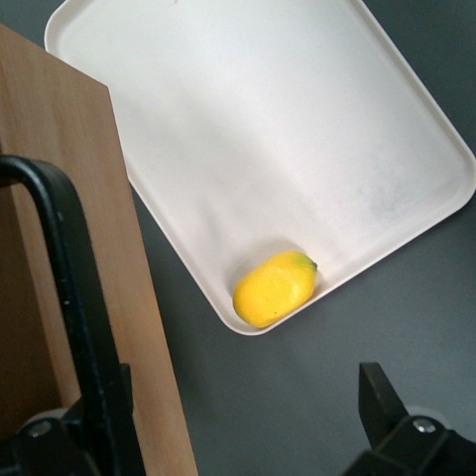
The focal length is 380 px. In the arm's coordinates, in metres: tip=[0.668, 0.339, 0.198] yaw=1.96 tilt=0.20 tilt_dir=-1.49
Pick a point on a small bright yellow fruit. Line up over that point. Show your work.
Small bright yellow fruit: pixel (278, 287)
Spot straight below the gripper: (295, 288)
Offset right in the image ≈ -0.014 m
Offset up in the image ≈ 0.000 m
Image right, in the arm's axes = (cos(yaw), sin(yaw)) = (cos(1.96), sin(1.96)) = (-0.379, 0.925)
Image up, in the arm's axes = (-sin(yaw), cos(yaw)) = (-0.925, -0.379)
Move = offset right × image right + offset up × image up = -0.014 × (-0.379, 0.925) + 0.000 × (-0.925, -0.379) = (0.005, -0.013) m
Target = tip + move = (0.668, 0.339) + (0.005, -0.013) = (0.673, 0.326) m
Length of the move = √(0.005² + (-0.013)²) = 0.014 m
Lined up to begin with (within 0.02 m)? 0.014 < 0.02, so yes
